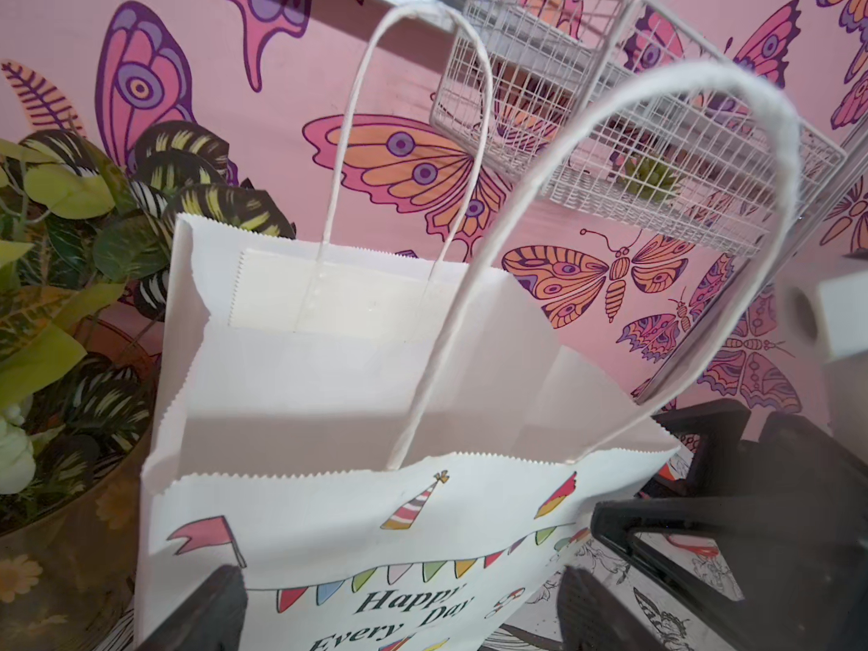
Operator: Figure out the distance from the fingertips to the bag near (358, 356). Give it in cm.
Robot: 15.9
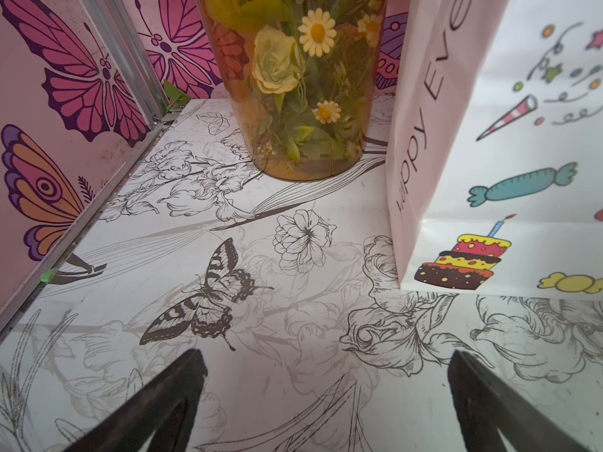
Operator: Figure out the distance from the fingertips to the bag near (545, 157). Give it in cm.
Robot: 11.2
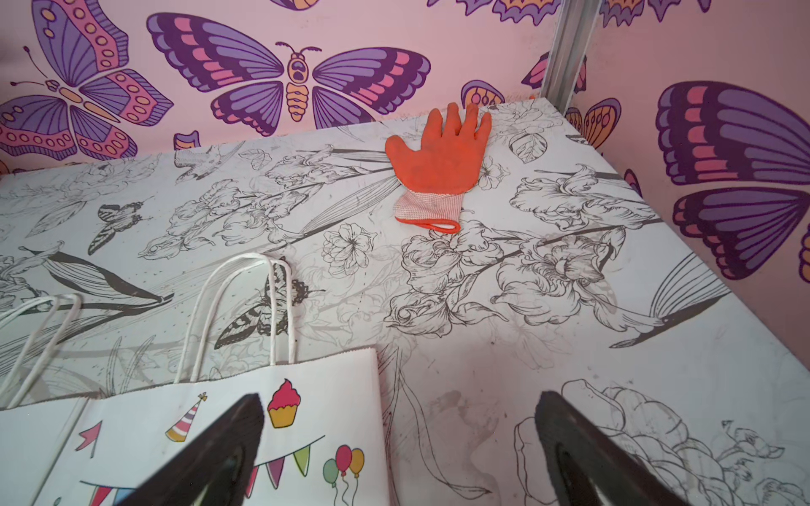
Operator: Figure out the distance from the fingertips to the glove near (437, 171). Give it in cm.
Robot: 27.0
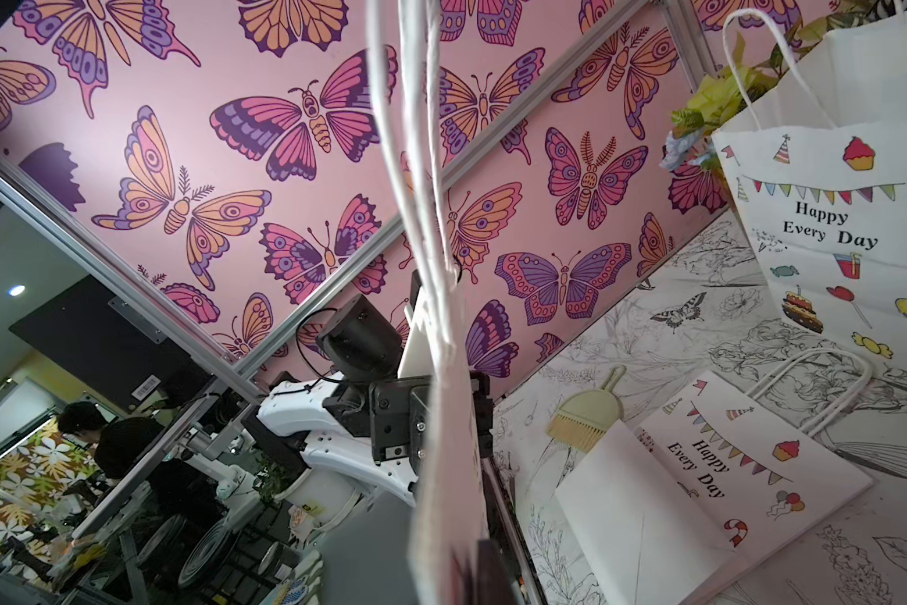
Operator: Figure out the distance from the fingertips to the bag near (877, 158). Give it in cm.
Robot: 40.1
